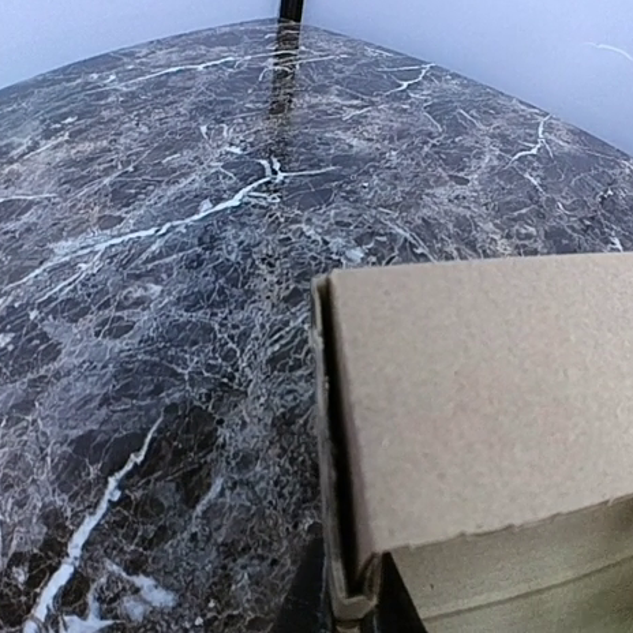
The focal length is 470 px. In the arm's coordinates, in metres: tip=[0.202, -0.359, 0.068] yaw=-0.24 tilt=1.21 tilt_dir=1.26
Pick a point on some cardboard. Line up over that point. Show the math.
Cardboard: pixel (509, 394)
Going straight down, the gripper lands at: (352, 556)
Gap right in the image ≈ 0.011 m
Gap up in the image ≈ 0.006 m
Image right, in the arm's axes = (cos(yaw), sin(yaw)) = (cos(-0.24), sin(-0.24)) = (0.971, -0.238)
Image up, in the arm's axes = (-sin(yaw), cos(yaw)) = (0.238, 0.971)
Move = gap right × image right + gap up × image up = 0.011 × (0.971, -0.238) + 0.006 × (0.238, 0.971) = (0.012, 0.003) m
Target = tip + move = (0.202, -0.359) + (0.012, 0.003) = (0.214, -0.356) m
Distance to move = √(0.012² + 0.003²) = 0.012 m
Already lined up (within 0.02 m)? 0.012 < 0.02, so yes
